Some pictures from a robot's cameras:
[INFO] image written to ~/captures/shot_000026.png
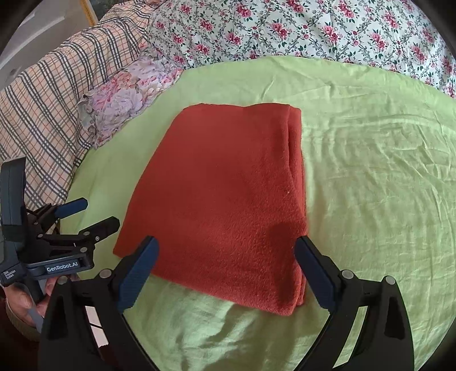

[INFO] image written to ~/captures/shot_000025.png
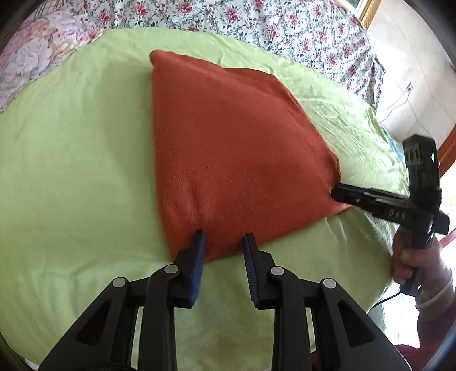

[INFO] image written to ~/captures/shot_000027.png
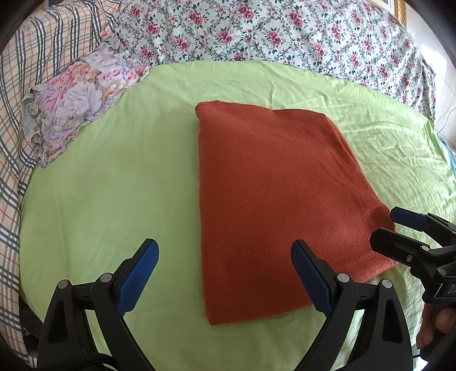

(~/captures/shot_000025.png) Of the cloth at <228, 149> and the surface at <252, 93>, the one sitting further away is the surface at <252, 93>.
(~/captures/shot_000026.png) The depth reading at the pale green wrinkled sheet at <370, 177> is 16.3 centimeters.
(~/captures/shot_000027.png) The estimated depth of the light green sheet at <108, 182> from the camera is 23.1 centimeters.
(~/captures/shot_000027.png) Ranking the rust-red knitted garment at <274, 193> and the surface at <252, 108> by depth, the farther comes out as the surface at <252, 108>.
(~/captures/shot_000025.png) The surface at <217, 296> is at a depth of 10.3 centimeters.
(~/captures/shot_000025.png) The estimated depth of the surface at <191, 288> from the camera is 6.8 centimeters.
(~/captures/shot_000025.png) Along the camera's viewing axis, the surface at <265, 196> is 14.1 centimeters out.
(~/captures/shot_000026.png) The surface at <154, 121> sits 44.4 centimeters from the camera.
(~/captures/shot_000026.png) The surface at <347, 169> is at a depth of 18.9 centimeters.
